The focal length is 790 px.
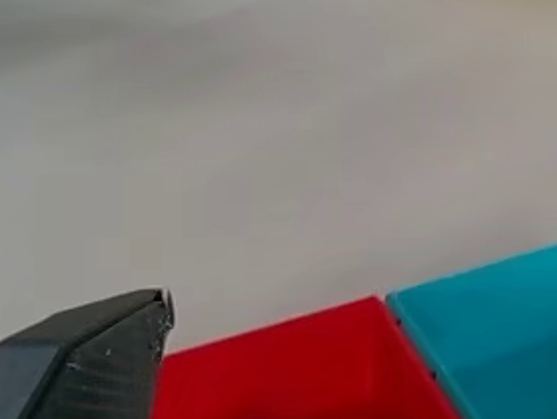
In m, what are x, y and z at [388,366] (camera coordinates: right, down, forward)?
(0.026, 0.037, 0.186)

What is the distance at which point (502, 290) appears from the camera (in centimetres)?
20.1

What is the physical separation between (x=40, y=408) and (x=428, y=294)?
0.441 feet

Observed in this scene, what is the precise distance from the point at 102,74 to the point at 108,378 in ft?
0.877

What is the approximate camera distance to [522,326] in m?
0.213

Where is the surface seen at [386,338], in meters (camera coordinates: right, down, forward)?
(0.025, 0.030, 0.183)

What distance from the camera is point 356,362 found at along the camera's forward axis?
193 millimetres

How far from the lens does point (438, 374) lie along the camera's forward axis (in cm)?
17.0

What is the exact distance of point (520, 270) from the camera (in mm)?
200

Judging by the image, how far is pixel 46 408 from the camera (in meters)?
0.071

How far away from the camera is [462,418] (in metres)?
0.160

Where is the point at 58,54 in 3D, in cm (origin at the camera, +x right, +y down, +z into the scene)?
(-8.9, -6.4, 35.3)

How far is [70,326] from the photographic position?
0.087 metres

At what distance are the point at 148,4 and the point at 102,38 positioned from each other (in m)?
0.038

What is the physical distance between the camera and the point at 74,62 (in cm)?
34.6
